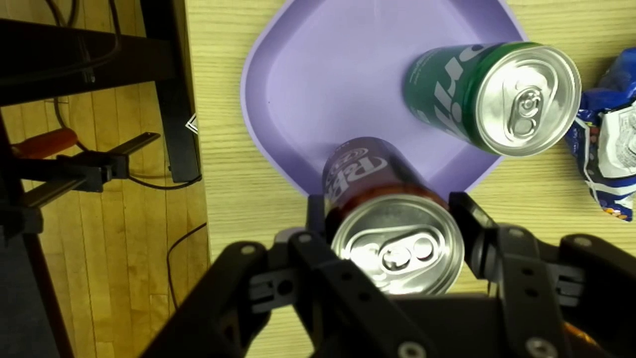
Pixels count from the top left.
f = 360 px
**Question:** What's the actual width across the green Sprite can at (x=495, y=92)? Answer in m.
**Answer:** about 0.053 m

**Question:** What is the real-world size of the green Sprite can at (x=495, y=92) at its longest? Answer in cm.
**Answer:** about 10.8 cm

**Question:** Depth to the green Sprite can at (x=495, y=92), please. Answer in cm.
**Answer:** about 17.2 cm

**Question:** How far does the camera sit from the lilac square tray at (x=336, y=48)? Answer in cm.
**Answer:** about 26.0 cm

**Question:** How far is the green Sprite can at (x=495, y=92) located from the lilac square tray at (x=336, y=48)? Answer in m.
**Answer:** about 0.125 m

